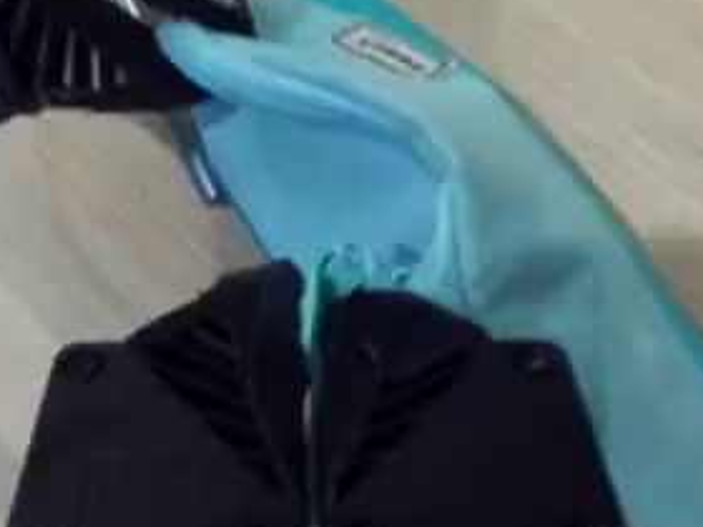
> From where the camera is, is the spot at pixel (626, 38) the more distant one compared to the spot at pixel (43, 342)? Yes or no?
No.
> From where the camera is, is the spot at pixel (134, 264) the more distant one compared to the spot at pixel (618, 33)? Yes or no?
Yes.
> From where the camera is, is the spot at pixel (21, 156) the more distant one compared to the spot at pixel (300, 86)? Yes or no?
Yes.
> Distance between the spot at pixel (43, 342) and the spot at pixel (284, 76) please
About 6.7 inches apart.
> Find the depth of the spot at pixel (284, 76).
It's 8.9 inches away.
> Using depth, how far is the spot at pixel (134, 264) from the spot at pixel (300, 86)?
Around 5.2 inches.
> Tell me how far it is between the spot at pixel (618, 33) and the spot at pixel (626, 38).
It comes to 0.1 inches.
